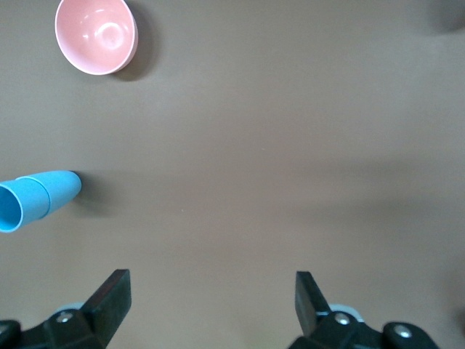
(1) Locate the blue cups and estimate the distance from the camera (meters). If something is missing from the image, reply "N/A".
Solution: (36,200), 0.449 m
